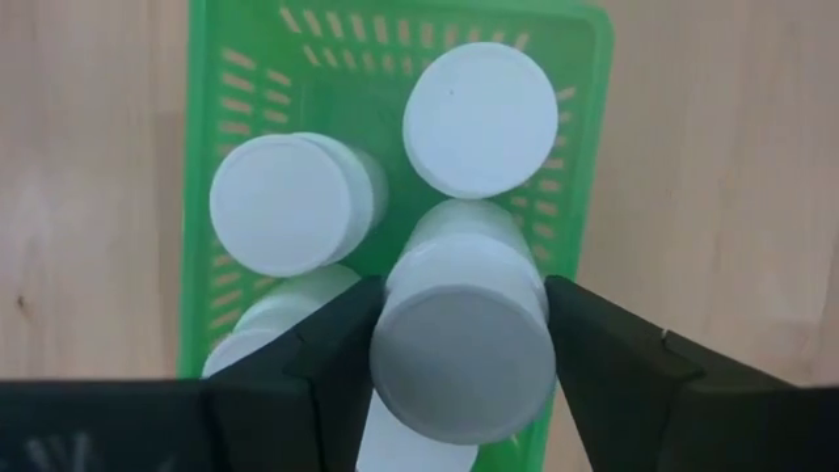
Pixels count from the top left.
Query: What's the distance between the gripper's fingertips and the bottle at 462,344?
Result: 2.8 centimeters.
